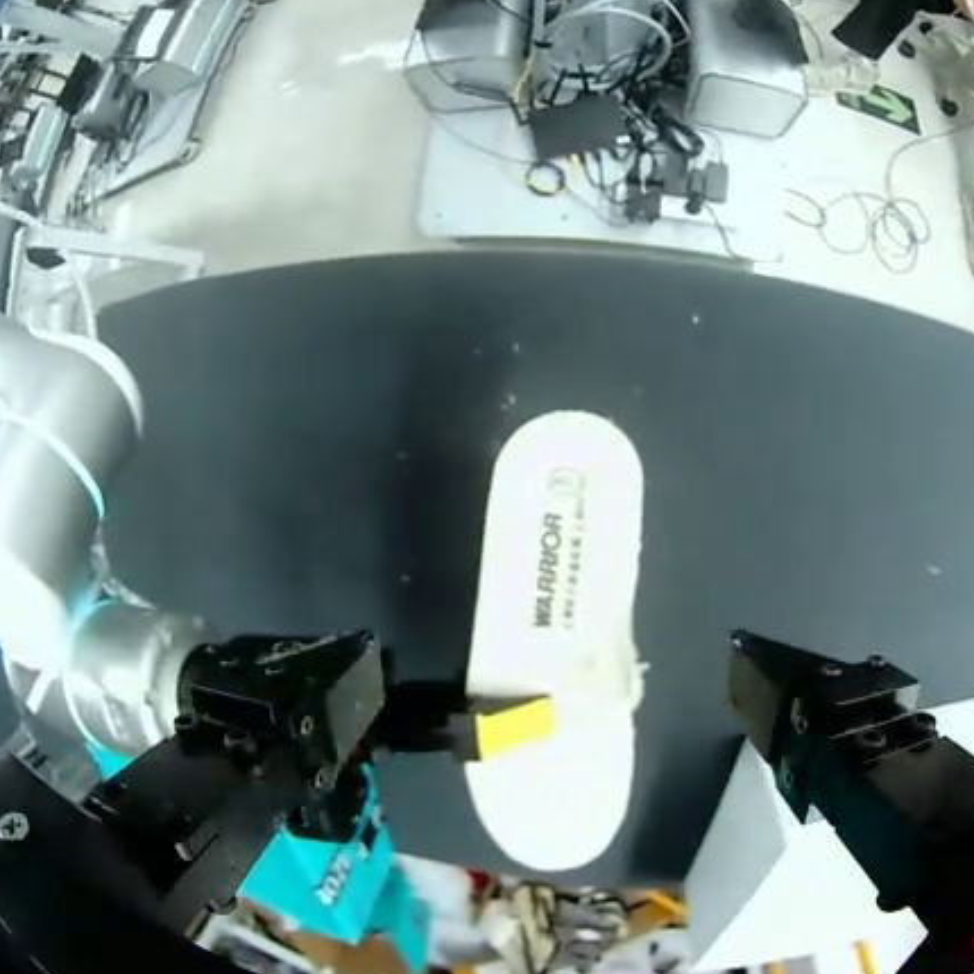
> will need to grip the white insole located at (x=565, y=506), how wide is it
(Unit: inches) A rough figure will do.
Around 3 in across.
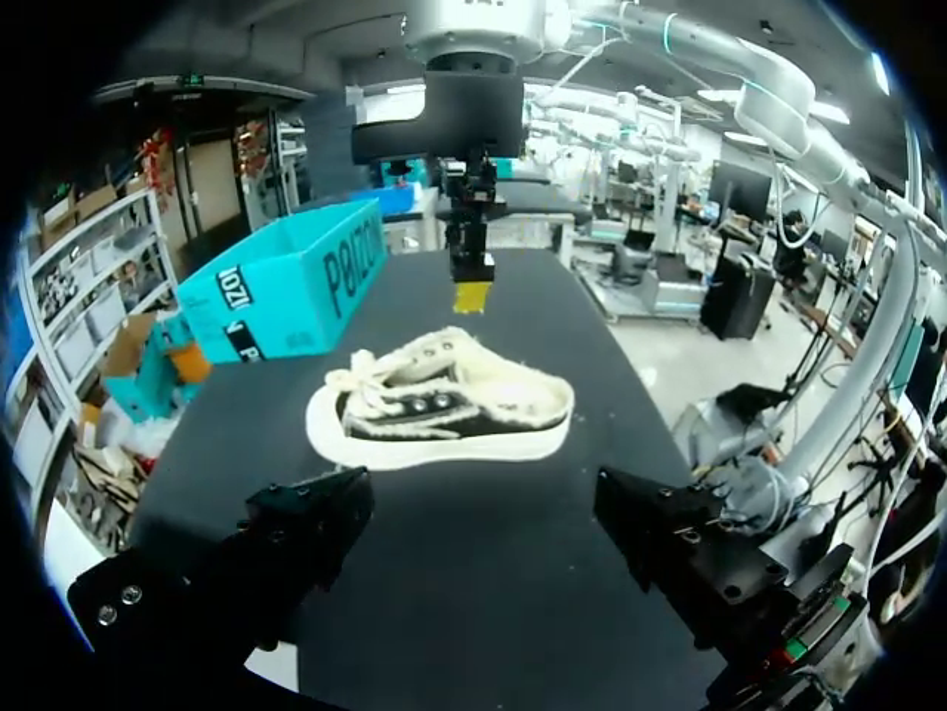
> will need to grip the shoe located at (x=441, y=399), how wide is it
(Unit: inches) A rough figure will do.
Around 5 in across.
